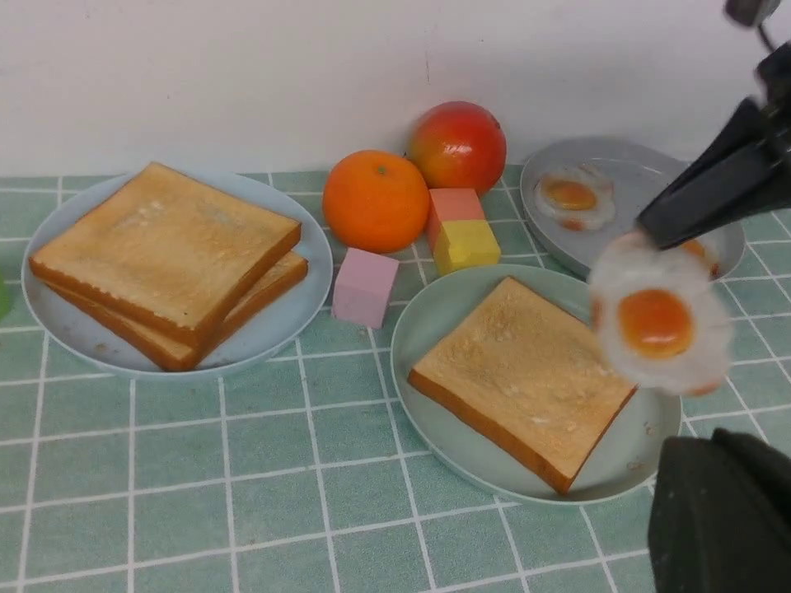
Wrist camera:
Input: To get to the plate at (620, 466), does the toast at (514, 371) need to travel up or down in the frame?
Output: down
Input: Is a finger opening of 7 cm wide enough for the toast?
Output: No
